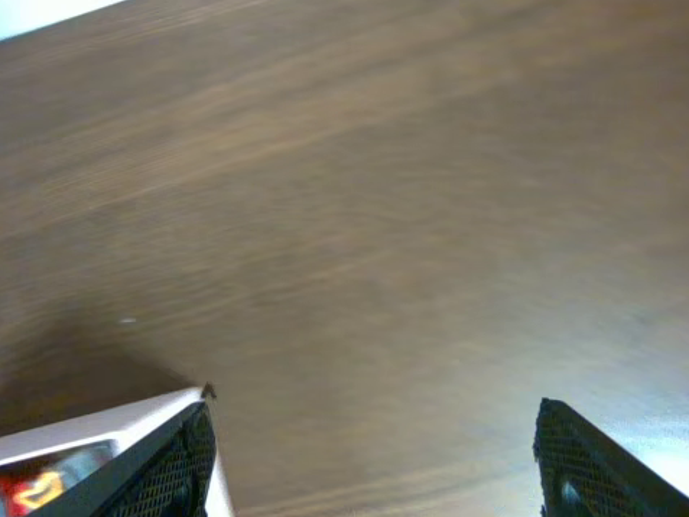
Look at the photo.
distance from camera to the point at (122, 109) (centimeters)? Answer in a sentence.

I'd say 35.4 centimetres.

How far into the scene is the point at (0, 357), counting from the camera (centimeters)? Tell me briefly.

Somewhere near 35.4 centimetres.

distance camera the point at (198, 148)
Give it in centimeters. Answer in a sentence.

Its depth is about 34.7 centimetres.

